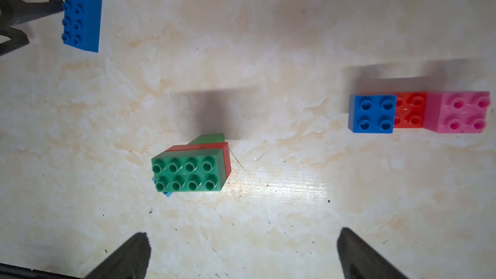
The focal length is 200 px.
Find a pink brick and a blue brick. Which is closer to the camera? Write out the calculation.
Pink brick: pixel (455, 110), depth ≈ 16.1 cm
Blue brick: pixel (82, 5), depth ≈ 22.8 cm
Compare the depths: 16.1 < 22.8
Closer: pink brick
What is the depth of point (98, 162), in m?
0.293
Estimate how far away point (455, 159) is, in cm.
20.3
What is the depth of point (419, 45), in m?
0.189
